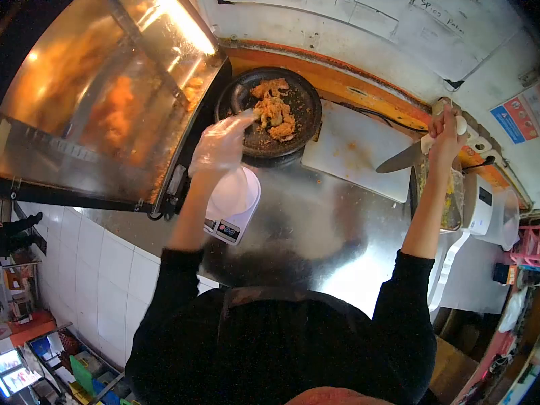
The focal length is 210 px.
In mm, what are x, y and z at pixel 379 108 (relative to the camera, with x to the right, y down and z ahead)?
(355, -307, 553)

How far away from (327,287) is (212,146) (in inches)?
17.60

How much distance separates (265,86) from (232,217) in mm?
372

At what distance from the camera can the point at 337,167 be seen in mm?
561

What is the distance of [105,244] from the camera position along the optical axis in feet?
4.597

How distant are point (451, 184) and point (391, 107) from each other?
1.076 ft

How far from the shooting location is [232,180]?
51.6 cm

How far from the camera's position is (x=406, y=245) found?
13.91 inches

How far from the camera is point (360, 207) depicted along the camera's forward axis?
0.564 metres

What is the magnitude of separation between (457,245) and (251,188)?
0.855m

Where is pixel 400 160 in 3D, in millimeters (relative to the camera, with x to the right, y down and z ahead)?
(308, -102, 413)

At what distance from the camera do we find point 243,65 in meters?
0.541

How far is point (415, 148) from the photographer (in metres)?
0.337

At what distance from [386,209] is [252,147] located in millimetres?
424

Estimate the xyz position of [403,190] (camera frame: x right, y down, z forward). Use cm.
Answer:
(40.6, -3.9, 53.8)

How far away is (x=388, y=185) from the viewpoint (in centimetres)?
54.4

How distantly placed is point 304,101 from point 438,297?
3.000 feet

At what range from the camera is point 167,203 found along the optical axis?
0.493 meters
